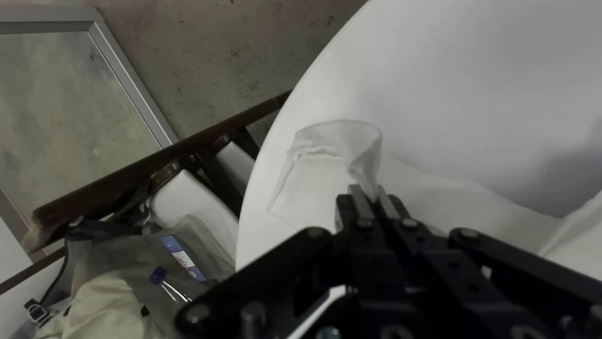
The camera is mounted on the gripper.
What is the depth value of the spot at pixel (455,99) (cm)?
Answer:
Looks like 26.4 centimeters.
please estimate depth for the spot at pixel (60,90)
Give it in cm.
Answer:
It's roughly 170.9 centimeters from the lens.
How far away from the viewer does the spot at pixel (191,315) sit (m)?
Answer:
It's about 0.085 meters away.
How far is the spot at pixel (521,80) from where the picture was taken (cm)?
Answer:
The depth is 24.1 centimeters.
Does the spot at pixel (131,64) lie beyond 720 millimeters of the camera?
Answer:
Yes.
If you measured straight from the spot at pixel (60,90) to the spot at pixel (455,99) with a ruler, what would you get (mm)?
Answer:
Somewhere around 1976 millimeters.
